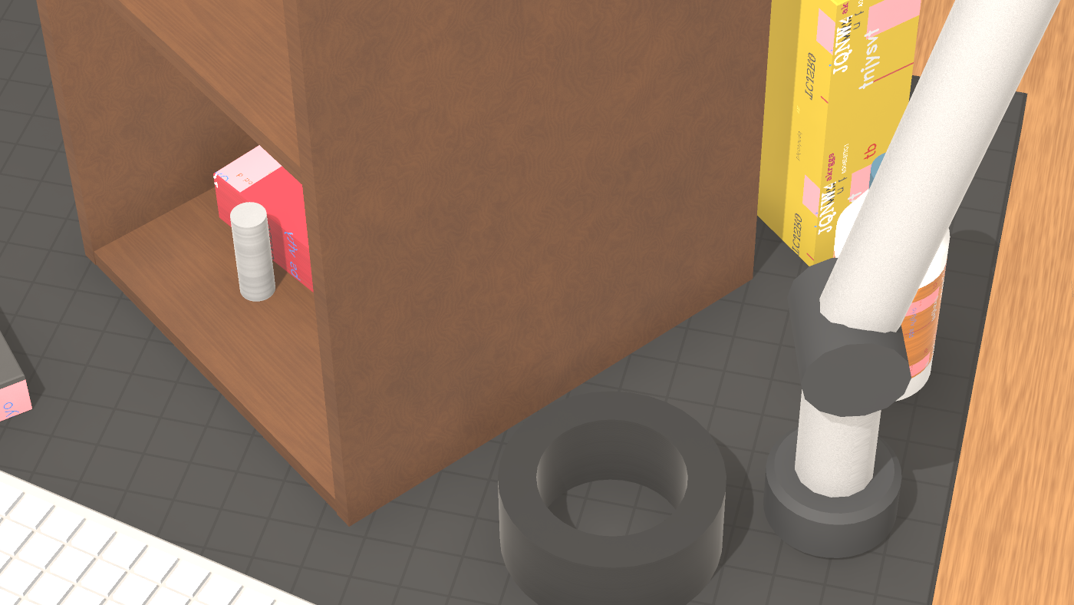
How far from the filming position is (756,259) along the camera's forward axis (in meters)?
1.498

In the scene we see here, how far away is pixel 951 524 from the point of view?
7.354ft

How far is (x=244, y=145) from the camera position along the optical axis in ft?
5.002

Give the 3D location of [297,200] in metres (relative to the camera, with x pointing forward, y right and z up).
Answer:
(1.469, -0.133, 0.057)

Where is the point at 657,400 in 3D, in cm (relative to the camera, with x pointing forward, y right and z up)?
(136.2, 6.2, -5.0)

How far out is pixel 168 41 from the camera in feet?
4.123

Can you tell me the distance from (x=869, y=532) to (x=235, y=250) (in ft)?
1.242

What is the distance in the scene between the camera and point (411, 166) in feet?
4.032

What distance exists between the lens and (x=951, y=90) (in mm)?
1143

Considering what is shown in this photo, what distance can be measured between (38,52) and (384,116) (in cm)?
49.9

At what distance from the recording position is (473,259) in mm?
1304

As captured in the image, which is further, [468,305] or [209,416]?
[209,416]

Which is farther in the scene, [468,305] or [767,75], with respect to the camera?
[767,75]

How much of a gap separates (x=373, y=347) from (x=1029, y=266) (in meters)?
1.278

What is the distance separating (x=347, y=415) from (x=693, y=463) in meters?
0.176

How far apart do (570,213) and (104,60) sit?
0.896 ft

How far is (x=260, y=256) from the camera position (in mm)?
1442

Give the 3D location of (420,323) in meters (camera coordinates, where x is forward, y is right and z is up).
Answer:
(1.306, -0.057, -0.010)

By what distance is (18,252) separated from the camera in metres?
1.509

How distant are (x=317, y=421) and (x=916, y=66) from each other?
1.367 m
